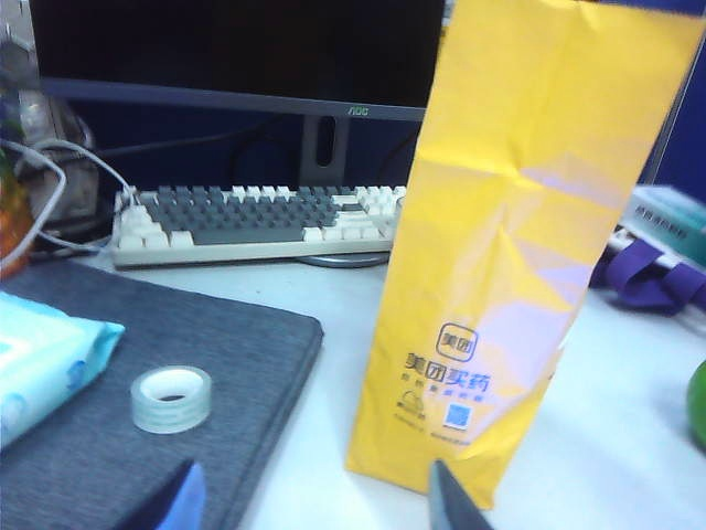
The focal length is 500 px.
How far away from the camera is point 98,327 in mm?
344

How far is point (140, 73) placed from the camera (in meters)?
0.477

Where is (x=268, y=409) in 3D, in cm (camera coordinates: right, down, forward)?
(-6.2, 9.4, 33.1)

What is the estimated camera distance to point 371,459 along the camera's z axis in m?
0.315

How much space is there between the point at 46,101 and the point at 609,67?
50.9 centimetres

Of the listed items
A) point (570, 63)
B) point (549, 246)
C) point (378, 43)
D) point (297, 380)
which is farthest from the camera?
point (378, 43)

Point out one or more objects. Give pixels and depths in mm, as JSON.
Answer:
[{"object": "tape roll", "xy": [171, 399], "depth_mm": 316}, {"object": "yellow paper bag", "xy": [519, 243], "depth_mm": 236}, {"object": "keyboard", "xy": [254, 219], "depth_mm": 582}, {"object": "grey mat", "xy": [166, 442], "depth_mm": 296}]

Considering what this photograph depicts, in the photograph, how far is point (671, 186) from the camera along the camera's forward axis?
2.986 feet

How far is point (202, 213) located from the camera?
57.5cm

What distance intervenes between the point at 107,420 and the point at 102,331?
0.068 m

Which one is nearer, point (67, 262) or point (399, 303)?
point (399, 303)

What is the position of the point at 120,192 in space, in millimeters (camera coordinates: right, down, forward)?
(-280, -85, 583)

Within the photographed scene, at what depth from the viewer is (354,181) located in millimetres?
746

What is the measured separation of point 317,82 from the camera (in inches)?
21.23

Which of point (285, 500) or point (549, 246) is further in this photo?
point (285, 500)

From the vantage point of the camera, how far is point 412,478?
1.008 feet

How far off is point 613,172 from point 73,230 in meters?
0.527

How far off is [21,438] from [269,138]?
1.601 ft
